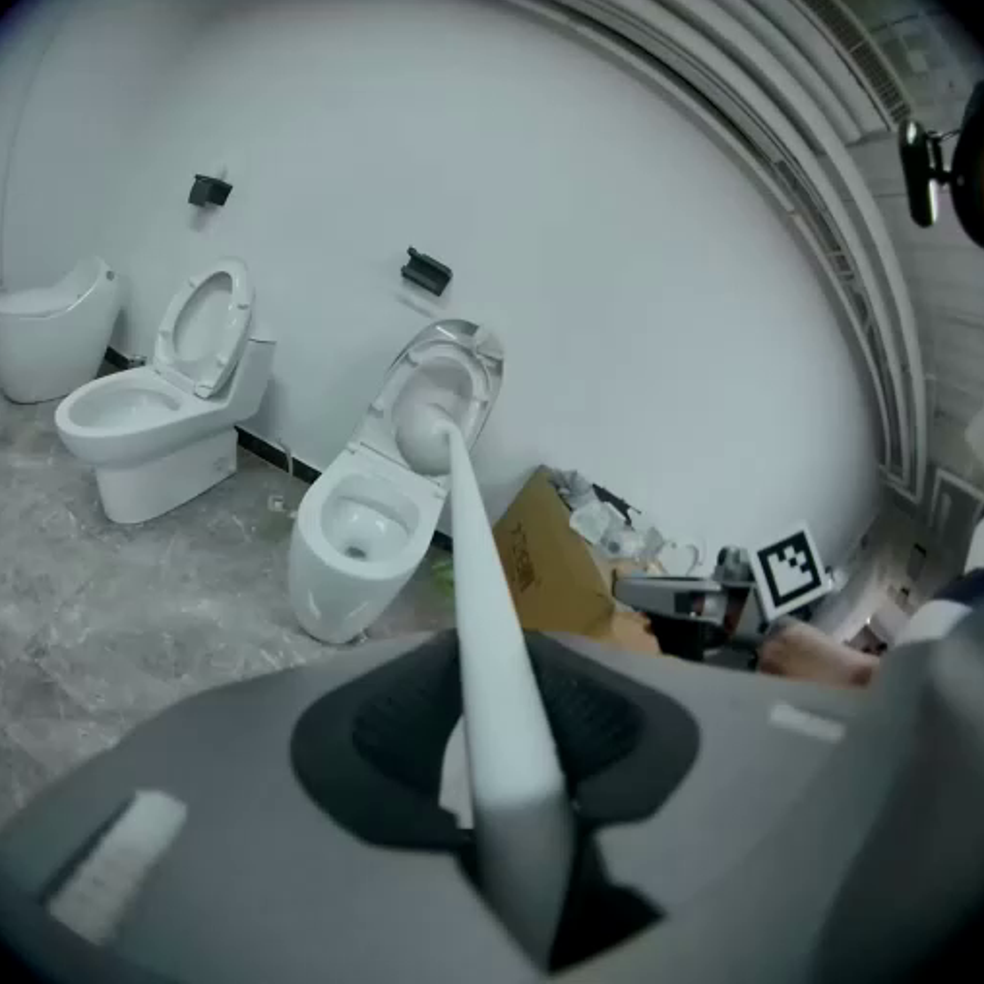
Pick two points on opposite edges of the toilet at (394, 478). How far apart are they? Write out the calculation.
Actual span ≈ 38.5 cm
Edges: (345, 446), (440, 509)
Apparent span = √((440 - 345)² + (509 - 446)²) = 114 px
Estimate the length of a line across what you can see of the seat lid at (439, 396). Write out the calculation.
Actual span ≈ 35.7 cm
Edges: (387, 370), (486, 420)
Apparent span = √((486 - 387)² + (420 - 370)²) = 111 px
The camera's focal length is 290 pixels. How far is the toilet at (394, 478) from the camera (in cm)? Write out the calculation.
Distance from the camera = focal length · actual span / apparent span = 290 · 38.5 / 114 = 97.9 cm
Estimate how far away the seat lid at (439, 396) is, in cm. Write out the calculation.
Distance from the camera = focal length · actual span / apparent span = 290 · 35.7 / 111 = 93.3 cm
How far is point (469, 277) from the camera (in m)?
0.97
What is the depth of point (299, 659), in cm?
69.3
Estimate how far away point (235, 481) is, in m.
1.06
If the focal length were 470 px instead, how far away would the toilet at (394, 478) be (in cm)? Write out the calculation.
Distance from the camera = focal length · actual span / apparent span = 470 · 38.5 / 114 = 158.7 cm
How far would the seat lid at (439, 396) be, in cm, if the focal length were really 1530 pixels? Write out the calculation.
Distance from the camera = focal length · actual span / apparent span = 1530 · 35.7 / 111 = 492.1 cm
